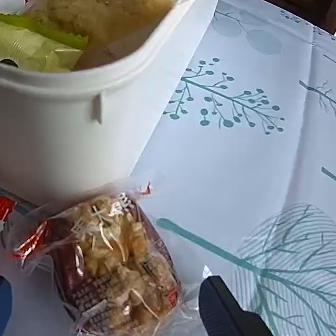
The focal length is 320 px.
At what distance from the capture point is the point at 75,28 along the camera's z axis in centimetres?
10.5

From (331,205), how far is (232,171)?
0.207ft

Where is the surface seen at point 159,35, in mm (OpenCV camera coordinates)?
(-1, -32, 74)

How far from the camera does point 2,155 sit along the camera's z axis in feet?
0.32

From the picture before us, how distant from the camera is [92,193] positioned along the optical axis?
0.11 metres

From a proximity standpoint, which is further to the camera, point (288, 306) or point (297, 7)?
point (297, 7)

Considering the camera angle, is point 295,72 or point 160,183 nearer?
point 160,183

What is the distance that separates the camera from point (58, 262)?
0.312 feet

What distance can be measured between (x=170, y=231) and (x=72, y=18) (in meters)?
0.10

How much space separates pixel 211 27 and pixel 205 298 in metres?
0.22

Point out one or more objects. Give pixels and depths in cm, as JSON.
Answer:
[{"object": "worktop", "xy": [277, 159], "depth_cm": 17.6}, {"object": "white tub", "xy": [20, 117], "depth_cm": 7.2}, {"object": "green packet", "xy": [25, 49], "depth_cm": 10.6}]

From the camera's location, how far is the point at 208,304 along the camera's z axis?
10.6 centimetres

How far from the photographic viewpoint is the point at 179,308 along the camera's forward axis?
12.0cm

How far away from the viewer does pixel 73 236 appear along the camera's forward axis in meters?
0.10

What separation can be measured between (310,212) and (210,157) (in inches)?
2.46

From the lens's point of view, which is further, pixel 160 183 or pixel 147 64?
pixel 160 183

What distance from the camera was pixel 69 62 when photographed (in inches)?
4.33

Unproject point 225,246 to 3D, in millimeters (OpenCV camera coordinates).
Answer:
(26, 35, 140)
